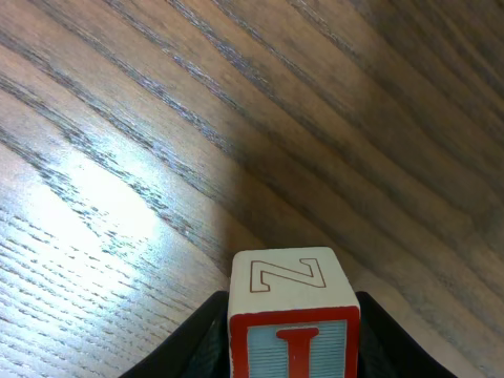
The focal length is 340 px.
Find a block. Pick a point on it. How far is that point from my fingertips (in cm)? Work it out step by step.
Where the fingertips would meet: pixel (284, 310), depth ≈ 9.5 cm
Block: pixel (293, 311), depth ≈ 7.3 cm
Forward = object depth - fingertip depth = 7.3 - 9.5 = -2.2 cm
Right of the fingertips ≈ 0.2 cm
Down from the fingertips ≈ -0.7 cm
Total distance = sqrt(forward^2 + right^2 + down^2) = sqrt((-2.2)^2 + 0.2^2 + (-0.7)^2) = 2.3 cm
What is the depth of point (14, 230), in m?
0.093
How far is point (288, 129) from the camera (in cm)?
9.4
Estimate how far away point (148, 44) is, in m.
0.084
